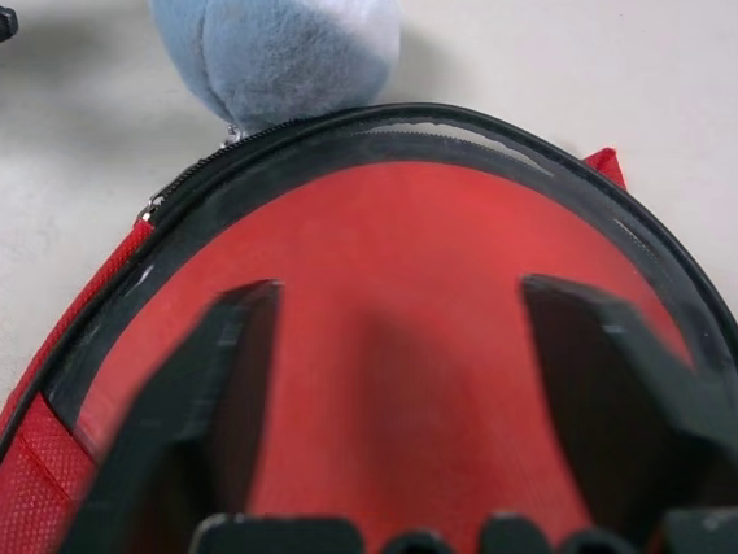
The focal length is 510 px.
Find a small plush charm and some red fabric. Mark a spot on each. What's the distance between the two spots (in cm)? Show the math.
Small plush charm: at (276, 22), depth: about 13.4 cm
Red fabric: at (5, 488), depth: about 11.3 cm
Difference in the image plane: about 12.7 cm
Depth difference = 13.4 - 11.3 = 2.1 cm
Distance = sqrt(difference in the image plane^2 + depth difference^2) = sqrt(12.7^2 + 2.1^2) = 12.9 cm
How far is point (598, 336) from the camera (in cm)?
7.7
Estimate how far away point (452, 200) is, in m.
0.156
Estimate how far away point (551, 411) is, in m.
0.095
